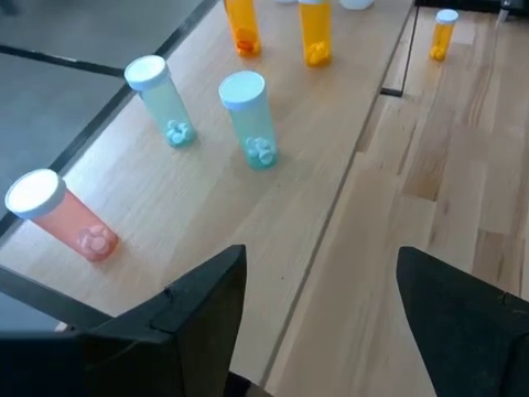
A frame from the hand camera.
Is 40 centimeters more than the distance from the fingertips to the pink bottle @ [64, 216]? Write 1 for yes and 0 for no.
1
